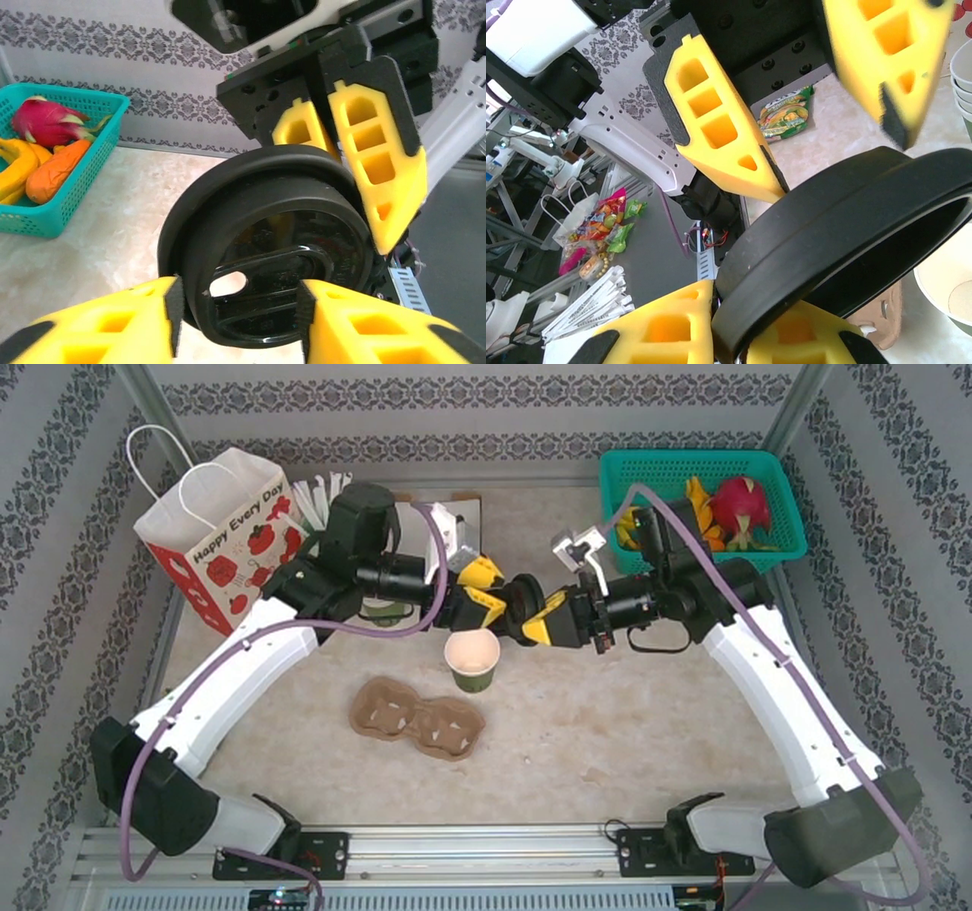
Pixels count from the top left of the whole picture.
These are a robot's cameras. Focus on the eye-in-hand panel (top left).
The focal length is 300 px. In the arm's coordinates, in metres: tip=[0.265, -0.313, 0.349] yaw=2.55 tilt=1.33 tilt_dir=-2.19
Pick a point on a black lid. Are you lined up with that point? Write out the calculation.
Black lid: pixel (274, 250)
Going straight down, the gripper lands at: (232, 335)
Gap right in the image: about 0.012 m
Gap up in the image: about 0.018 m
Image right, in the arm's axes = (cos(yaw), sin(yaw)) = (cos(2.55), sin(2.55)) = (-0.830, 0.558)
Image up, in the arm's axes = (-sin(yaw), cos(yaw)) = (-0.558, -0.830)
Move = gap right * image right + gap up * image up = 0.012 * (-0.830, 0.558) + 0.018 * (-0.558, -0.830) = (-0.020, -0.008) m
New position = tip + move = (0.265, -0.313) + (-0.020, -0.008) = (0.245, -0.321) m
Distance to move = sqrt((-0.020)^2 + (-0.008)^2) = 0.022 m
Lined up (within 0.02 m)? 0.022 >= 0.02, so no
